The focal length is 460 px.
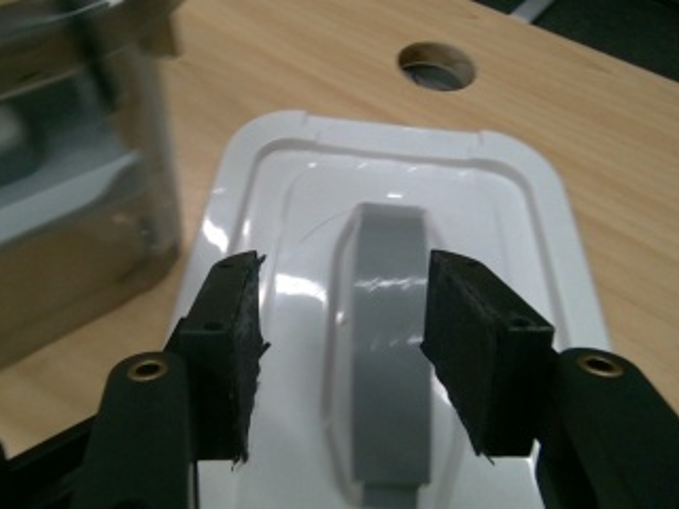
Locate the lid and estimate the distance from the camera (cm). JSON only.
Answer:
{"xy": [512, 223], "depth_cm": 22.6}

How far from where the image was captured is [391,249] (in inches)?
6.28

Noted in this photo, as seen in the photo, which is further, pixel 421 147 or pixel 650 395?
pixel 421 147

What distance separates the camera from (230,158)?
221 millimetres

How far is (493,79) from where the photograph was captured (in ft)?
0.96

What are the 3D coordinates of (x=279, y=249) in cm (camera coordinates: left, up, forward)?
(2.6, 0.2, 19.8)

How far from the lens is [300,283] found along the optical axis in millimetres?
190

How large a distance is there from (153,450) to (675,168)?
305 mm

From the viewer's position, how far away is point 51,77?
83 millimetres

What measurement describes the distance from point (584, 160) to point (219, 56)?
0.22 m

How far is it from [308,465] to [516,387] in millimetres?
101

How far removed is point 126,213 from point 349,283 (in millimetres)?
91

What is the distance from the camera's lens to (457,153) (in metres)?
0.24

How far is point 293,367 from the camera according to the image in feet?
0.56

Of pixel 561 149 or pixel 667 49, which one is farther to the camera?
pixel 667 49

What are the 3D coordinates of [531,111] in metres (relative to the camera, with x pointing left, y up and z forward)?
(-0.113, 0.085, 0.281)

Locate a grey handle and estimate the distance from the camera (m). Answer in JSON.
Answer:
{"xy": [382, 350], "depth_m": 0.143}

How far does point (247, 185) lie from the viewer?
214 millimetres

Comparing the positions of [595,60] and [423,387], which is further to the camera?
[595,60]
